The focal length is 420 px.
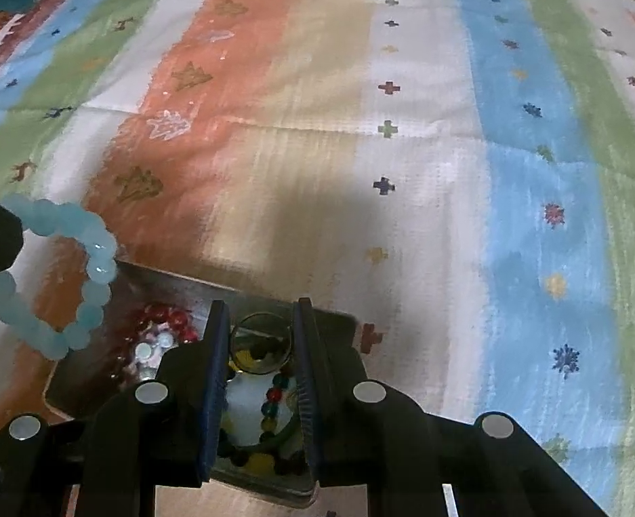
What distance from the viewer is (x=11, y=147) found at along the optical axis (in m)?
0.33

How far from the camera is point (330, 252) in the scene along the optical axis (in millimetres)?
279

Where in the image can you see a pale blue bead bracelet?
[66, 277]

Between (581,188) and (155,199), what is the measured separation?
0.35 m

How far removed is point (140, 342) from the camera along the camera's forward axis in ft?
0.79

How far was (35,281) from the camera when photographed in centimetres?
25.3

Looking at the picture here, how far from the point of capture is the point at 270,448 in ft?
0.70

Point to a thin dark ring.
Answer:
[262, 333]

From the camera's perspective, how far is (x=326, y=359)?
0.317 feet

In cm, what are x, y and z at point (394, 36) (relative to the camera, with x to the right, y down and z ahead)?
(8.6, -22.8, 38.8)

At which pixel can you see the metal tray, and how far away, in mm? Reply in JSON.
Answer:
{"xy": [340, 318], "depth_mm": 191}

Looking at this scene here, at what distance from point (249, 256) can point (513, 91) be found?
0.962 ft

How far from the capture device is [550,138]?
32.1 cm

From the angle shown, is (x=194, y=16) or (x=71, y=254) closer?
(x=71, y=254)

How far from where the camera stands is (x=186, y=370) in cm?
8.9

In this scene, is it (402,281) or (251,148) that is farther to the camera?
(251,148)

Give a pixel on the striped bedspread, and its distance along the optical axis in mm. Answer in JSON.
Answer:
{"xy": [540, 179], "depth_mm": 300}

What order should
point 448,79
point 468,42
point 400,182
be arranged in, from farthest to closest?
point 468,42, point 448,79, point 400,182

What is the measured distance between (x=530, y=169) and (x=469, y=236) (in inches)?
3.54

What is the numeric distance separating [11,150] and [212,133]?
8.69 inches

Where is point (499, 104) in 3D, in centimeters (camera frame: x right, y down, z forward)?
(17.1, -13.6, 34.0)
